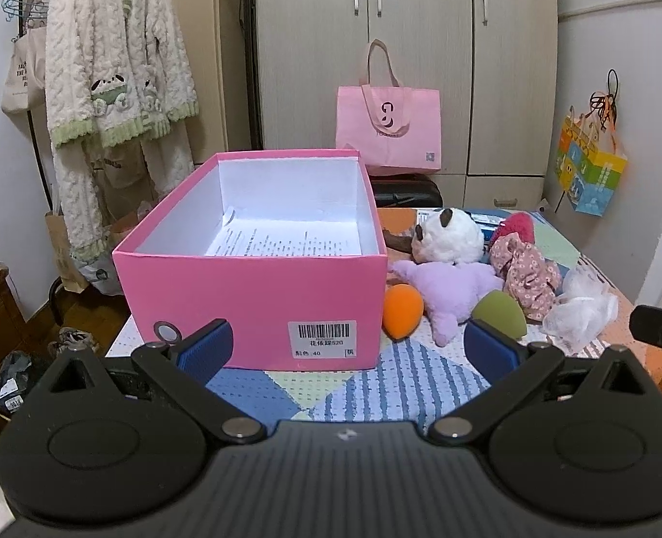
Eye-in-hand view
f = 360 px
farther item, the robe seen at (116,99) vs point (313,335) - the robe seen at (116,99)
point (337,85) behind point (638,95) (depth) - 17.3 inches
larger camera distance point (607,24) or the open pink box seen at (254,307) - point (607,24)
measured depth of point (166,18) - 34.0 inches
